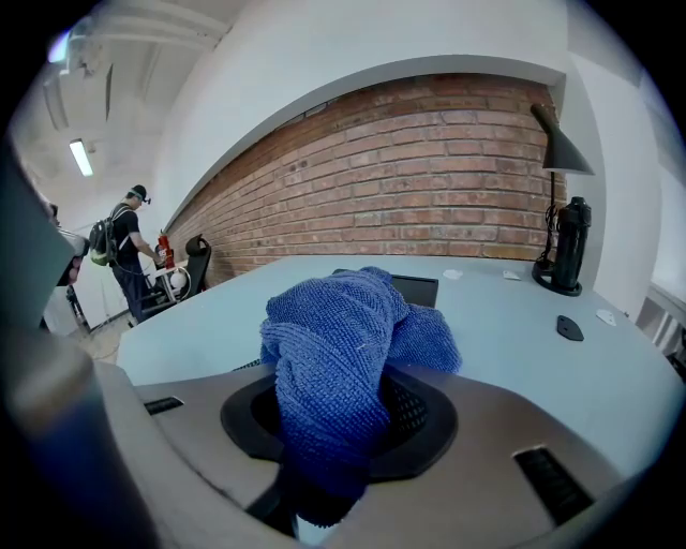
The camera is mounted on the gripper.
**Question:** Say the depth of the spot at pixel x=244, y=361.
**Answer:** 199 mm

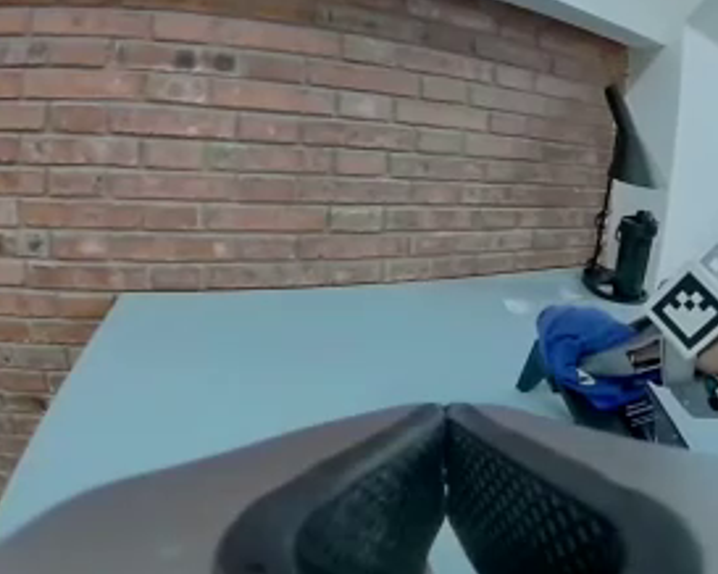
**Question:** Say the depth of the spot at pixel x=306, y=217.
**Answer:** 811 mm

